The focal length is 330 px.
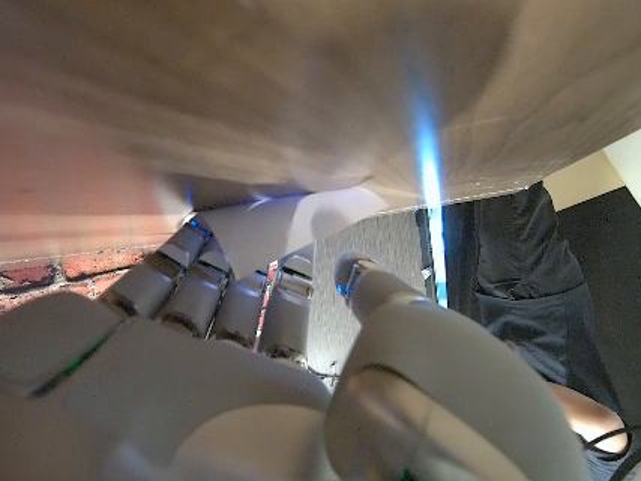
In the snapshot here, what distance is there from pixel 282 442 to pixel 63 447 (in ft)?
0.113

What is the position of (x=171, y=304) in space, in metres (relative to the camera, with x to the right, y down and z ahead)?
(-0.047, 0.018, 0.098)

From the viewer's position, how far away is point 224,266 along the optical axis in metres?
0.121

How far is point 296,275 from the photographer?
13.5 cm

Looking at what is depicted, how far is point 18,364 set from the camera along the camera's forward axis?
1.91 inches

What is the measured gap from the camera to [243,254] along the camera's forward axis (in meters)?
0.127

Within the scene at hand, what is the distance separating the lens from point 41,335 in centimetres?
5.4

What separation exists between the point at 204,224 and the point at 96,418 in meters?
0.087

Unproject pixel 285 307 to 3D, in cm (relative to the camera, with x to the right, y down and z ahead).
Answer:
(-1.3, 2.3, 12.0)

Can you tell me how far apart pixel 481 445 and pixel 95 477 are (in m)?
0.058

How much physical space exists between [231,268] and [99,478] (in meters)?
0.083

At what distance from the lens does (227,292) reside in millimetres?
117

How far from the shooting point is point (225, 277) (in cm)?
12.0

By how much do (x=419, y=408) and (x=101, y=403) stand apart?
0.052 m

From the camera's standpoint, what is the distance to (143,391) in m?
0.055

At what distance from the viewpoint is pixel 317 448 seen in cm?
5.8

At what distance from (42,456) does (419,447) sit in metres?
0.056

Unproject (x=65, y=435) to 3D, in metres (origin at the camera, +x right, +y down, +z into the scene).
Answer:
(-0.039, 0.028, 0.045)
